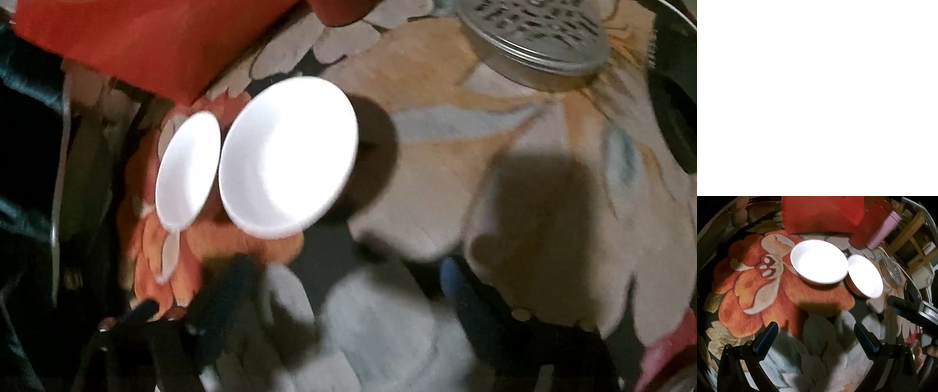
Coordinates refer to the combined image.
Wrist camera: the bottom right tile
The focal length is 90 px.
Point x=773, y=313 closer than the pink cylinder at x=883, y=232? Format: JSON

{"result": true}

As seen in the photo, which lies farther from the camera: point x=750, y=338 or the flowered rug at x=757, y=289? Format: JSON

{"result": "flowered rug at x=757, y=289"}

which is deeper point x=747, y=246 or point x=756, y=301
Format: JSON

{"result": "point x=747, y=246"}

closer to camera: point x=805, y=289 or point x=868, y=347? Format: JSON

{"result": "point x=868, y=347"}

How far are the flowered rug at x=757, y=289 and point x=810, y=292 from each other, in inches? Format: JSON

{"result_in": 4.3}

